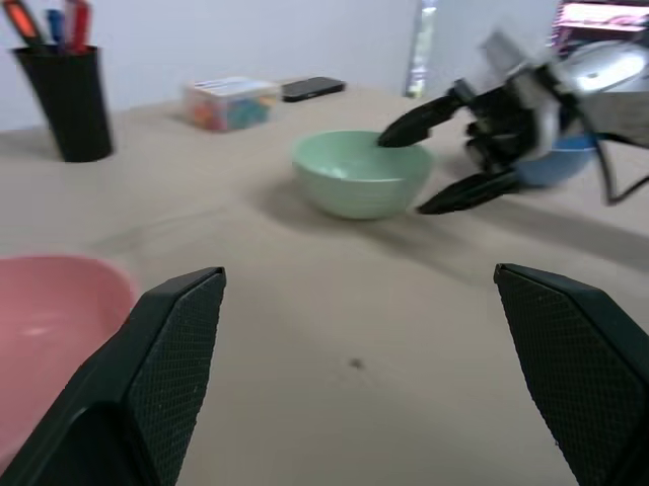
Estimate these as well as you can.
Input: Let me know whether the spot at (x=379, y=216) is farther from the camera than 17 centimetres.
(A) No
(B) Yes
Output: (B)
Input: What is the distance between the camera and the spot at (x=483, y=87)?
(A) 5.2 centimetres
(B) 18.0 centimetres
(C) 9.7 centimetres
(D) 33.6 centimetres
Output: (D)
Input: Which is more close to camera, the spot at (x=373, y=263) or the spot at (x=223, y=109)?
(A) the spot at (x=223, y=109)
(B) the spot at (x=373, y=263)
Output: (B)
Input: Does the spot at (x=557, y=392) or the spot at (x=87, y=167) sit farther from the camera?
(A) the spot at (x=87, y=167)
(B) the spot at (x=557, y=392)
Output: (A)
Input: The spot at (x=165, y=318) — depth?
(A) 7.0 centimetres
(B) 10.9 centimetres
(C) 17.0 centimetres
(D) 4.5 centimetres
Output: (A)
